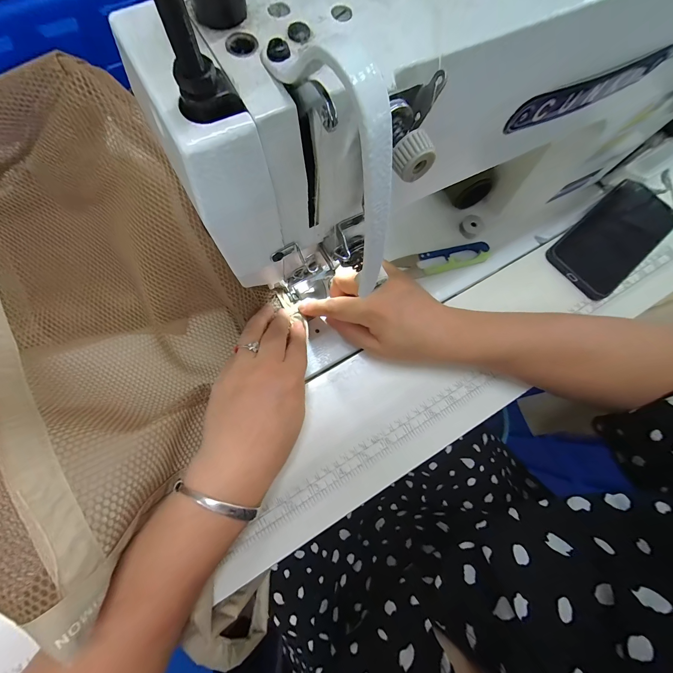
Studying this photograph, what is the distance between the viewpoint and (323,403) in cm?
28.4

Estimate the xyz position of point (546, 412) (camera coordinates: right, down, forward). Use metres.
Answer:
(0.300, 0.109, 0.416)

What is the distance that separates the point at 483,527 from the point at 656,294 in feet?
1.313

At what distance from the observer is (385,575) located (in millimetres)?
336

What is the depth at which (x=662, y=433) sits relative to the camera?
229 mm

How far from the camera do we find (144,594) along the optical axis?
0.173 m

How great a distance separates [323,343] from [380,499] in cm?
31.0

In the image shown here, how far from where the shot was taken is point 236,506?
195 millimetres

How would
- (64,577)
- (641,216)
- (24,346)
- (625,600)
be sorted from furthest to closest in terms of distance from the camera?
(641,216) → (24,346) → (625,600) → (64,577)

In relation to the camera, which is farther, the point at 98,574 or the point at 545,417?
the point at 545,417

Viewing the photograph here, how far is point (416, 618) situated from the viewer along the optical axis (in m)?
0.222

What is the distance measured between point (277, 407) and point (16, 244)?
30.4 cm

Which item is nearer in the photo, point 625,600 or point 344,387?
point 625,600

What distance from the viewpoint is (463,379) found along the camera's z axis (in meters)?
0.295

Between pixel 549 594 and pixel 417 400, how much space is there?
0.508 feet

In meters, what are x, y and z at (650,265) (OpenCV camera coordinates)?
(0.370, -0.083, 0.344)

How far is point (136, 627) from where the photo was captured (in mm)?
170

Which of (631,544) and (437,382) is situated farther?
(437,382)

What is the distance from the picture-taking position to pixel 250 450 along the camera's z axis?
0.201 metres

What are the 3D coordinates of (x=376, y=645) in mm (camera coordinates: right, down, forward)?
(29, 228, 214)

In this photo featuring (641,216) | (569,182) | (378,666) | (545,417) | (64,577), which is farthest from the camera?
(545,417)

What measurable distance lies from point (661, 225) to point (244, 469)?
1.655ft

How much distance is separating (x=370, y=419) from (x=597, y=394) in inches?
8.17
